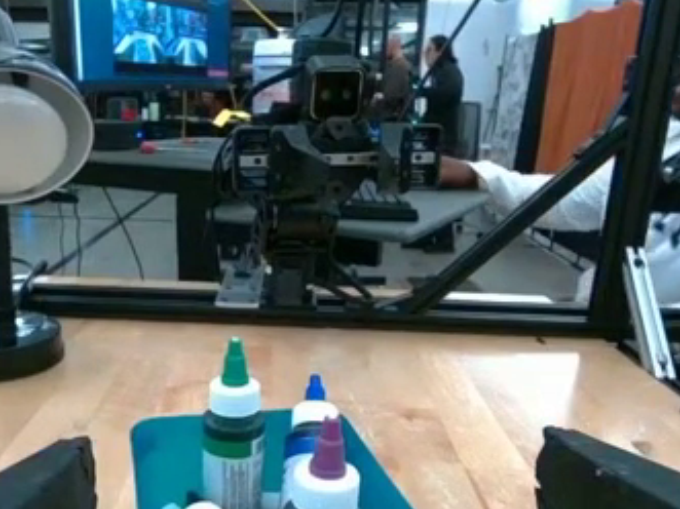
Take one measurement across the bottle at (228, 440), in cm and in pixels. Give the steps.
Real size ≈ 2.9 cm
Endpoints: (204, 440), (261, 440)
Size in the image = 261 - 204 = 57 px
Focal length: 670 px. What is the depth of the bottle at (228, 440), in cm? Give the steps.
Distance from the camera = focal length × real size / size in the image = 670 × 2.9 / 57 = 34.1 cm
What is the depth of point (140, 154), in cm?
119.8
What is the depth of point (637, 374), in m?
0.655
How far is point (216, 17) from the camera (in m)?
1.577
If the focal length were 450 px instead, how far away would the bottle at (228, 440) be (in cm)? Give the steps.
Distance from the camera = focal length × real size / size in the image = 450 × 2.9 / 57 = 22.9 cm
